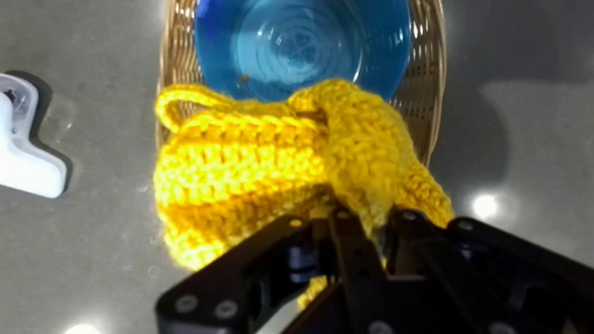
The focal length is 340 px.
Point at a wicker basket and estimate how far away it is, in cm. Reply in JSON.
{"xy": [429, 107], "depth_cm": 24.6}
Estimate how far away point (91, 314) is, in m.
0.25
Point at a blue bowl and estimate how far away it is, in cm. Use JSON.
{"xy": [297, 46], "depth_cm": 23.4}
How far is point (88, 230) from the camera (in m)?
0.24
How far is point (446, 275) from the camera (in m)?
0.09
